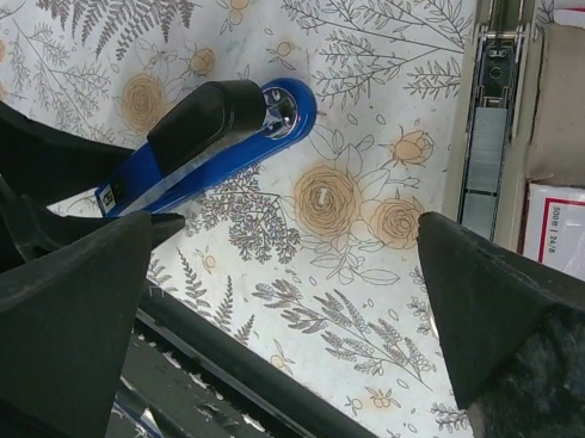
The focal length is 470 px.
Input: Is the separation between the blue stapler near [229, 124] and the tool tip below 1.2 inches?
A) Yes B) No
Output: B
